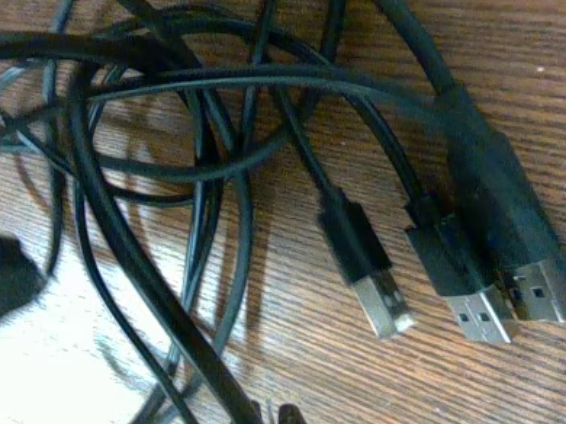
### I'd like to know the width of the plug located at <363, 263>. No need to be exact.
Around 1 cm across.

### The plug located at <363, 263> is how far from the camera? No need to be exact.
It's about 10 cm away.

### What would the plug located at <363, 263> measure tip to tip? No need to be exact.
3 cm.

